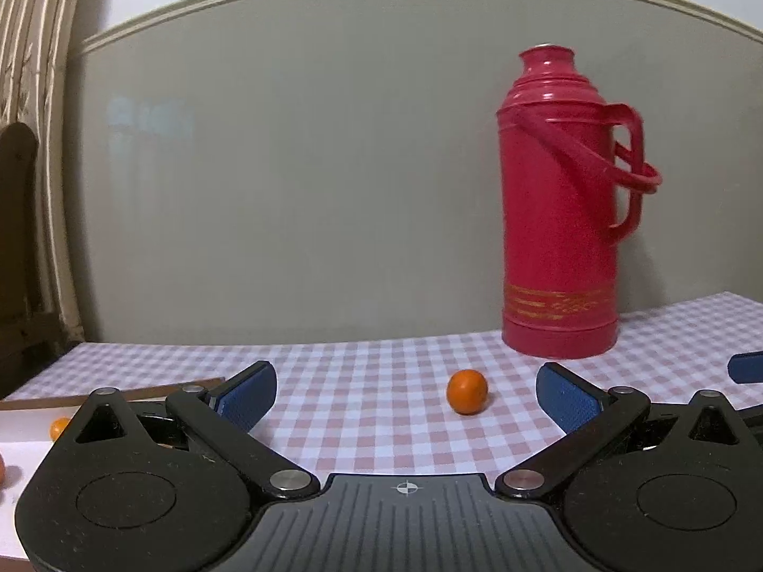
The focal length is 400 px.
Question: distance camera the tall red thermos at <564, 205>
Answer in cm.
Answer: Approximately 39.2 cm.

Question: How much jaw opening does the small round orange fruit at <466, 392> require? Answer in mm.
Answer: The small round orange fruit at <466, 392>: about 38 mm.

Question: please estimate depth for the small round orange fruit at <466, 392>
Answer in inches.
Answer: Around 12.6 in.

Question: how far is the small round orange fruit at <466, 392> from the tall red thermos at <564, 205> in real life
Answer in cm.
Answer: My estimate is 21.8 cm.

